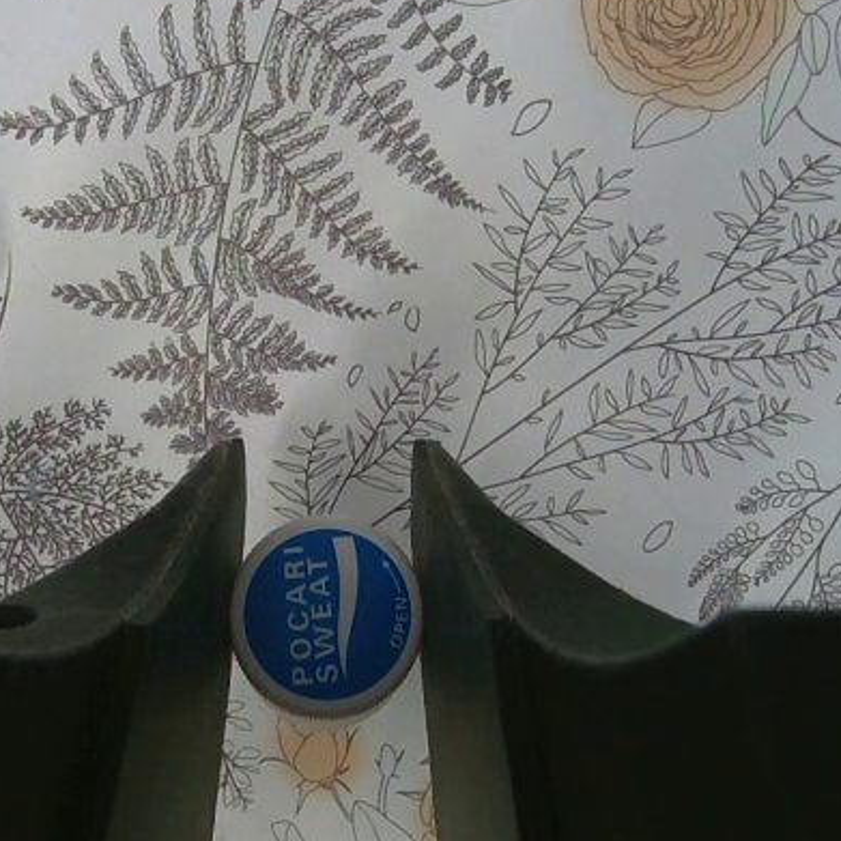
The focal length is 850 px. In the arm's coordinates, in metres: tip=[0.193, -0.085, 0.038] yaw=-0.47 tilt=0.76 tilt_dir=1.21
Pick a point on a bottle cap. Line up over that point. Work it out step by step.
Bottle cap: pixel (330, 622)
Where the gripper would land: (330, 464)
Offset right in the image ≈ 0.004 m
Offset up in the image ≈ -0.015 m
Image right, in the arm's axes = (cos(yaw), sin(yaw)) = (cos(-0.47), sin(-0.47)) = (0.892, -0.453)
Image up, in the arm's axes = (-sin(yaw), cos(yaw)) = (0.453, 0.892)
Move = offset right * image right + offset up * image up = 0.004 * (0.892, -0.453) + (-0.015) * (0.453, 0.892) = (-0.003, -0.015) m
Target = tip + move = (0.193, -0.085) + (-0.003, -0.015) = (0.190, -0.100) m
Length of the move = sqrt((-0.003)^2 + (-0.015)^2) = 0.015 m
Lined up to begin with (within 0.02 m)? 0.015 < 0.02, so yes
